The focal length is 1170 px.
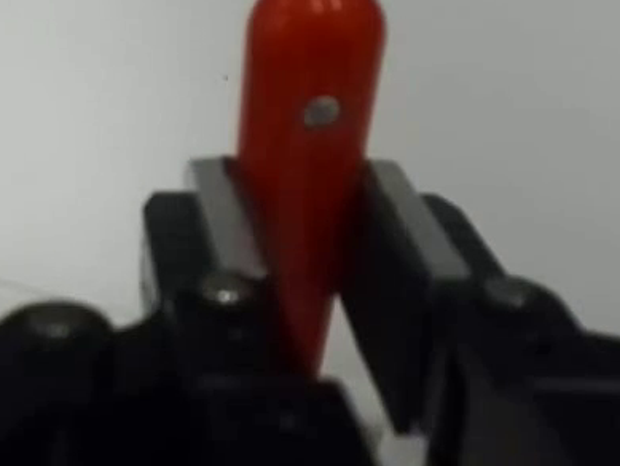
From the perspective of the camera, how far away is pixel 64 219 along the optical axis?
33.5cm

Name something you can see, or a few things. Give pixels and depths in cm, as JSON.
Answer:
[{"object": "spoon", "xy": [313, 63], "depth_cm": 15.5}]

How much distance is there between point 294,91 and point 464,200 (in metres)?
0.18

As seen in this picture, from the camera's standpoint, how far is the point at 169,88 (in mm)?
337

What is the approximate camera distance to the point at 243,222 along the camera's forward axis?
0.492 ft

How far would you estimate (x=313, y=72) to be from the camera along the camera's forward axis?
15.5 cm

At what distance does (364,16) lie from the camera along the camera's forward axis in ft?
0.51

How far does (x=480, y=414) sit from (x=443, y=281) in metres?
0.02

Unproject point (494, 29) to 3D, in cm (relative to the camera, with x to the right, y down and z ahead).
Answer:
(5.0, -5.7, 33.8)

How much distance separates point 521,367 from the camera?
0.393ft

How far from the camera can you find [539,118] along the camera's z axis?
33.6cm

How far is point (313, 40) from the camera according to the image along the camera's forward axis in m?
0.15

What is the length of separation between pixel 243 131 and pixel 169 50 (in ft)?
0.59

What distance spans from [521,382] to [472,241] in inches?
1.48

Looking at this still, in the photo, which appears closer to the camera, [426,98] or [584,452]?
[584,452]

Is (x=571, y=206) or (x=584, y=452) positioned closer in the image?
(x=584, y=452)

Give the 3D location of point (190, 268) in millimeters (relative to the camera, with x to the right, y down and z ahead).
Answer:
(-15, 4, 143)
